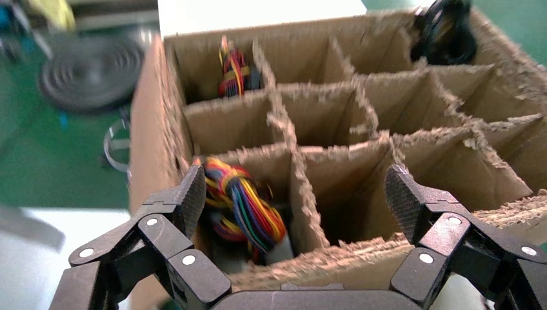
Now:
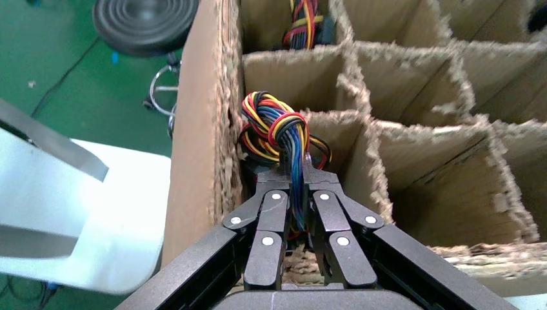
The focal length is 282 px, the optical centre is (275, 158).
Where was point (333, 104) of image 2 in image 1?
[270, 138]
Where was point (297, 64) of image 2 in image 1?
[231, 110]
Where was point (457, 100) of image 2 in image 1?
[366, 121]
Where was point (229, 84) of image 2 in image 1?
[173, 135]
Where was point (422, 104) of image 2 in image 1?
[344, 127]
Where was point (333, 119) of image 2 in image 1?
[265, 153]
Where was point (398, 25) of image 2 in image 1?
[315, 66]
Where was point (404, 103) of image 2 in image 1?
[331, 129]
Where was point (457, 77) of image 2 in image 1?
[362, 104]
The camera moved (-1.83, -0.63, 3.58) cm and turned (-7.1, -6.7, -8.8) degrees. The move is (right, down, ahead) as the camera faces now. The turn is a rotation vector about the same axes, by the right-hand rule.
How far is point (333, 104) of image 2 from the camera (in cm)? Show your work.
In image 1: (270, 138)
Lens distortion: small
Corrected for the turn = (270, 138) rotated by (7.1, 6.7, 8.8) degrees = (309, 104)
Shift in x = 309 - 333 = -24 px
Pixels from centre = 309 - 275 = 34 px
Depth = (focal length * move right - pixels from centre * move ahead) / shift = (282 * (-1.83) - 34 * 3.58) / (-24) = (-516.06 - 121.72) / (-24) = -637.78 / (-24) = 26.6 cm
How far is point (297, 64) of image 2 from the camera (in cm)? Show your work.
In image 1: (231, 110)
Lens distortion: small
Corrected for the turn = (231, 110) rotated by (7.1, 6.7, 8.8) degrees = (274, 70)
Shift in x = 274 - 297 = -23 px
Pixels from centre = 274 - 275 = -1 px
Depth = (focal length * move right - pixels from centre * move ahead) / shift = (282 * (-1.83) - (-1) * 3.58) / (-23) = (-516.06 - (-3.58)) / (-23) = -512.48 / (-23) = 22.3 cm
